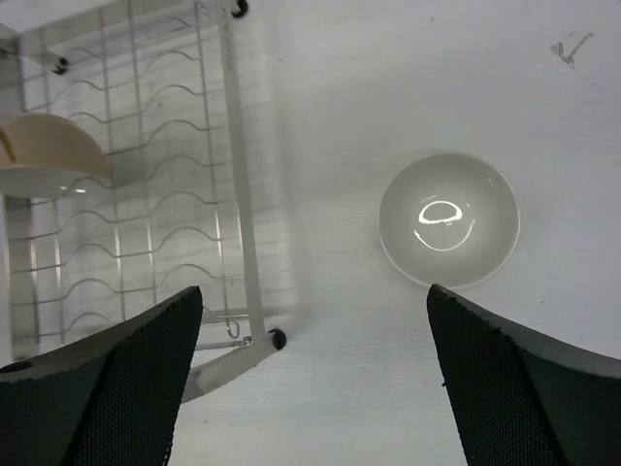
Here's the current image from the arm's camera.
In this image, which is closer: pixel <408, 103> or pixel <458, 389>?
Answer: pixel <458, 389>
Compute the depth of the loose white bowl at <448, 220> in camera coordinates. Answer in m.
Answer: 0.368 m
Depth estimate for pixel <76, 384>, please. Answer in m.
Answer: 0.071 m
